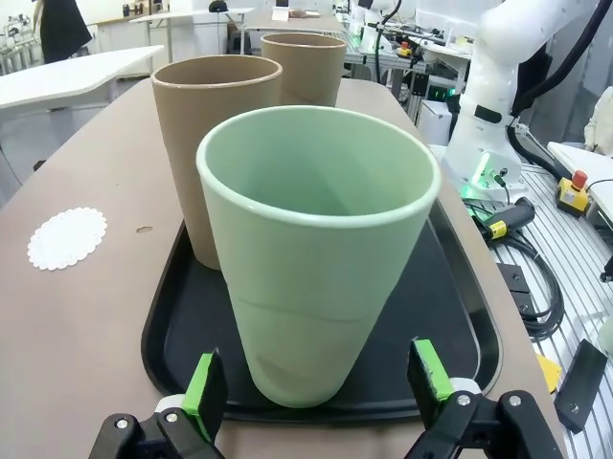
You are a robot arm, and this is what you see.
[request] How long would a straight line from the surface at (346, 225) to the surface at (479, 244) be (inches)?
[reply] 11.9 in
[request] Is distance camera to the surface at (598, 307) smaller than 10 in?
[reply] No
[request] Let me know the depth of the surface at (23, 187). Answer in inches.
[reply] 14.4 in
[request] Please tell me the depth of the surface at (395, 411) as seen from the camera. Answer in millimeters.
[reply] 197 mm
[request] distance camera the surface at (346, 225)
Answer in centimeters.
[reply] 8.9 cm
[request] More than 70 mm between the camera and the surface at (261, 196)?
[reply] Yes
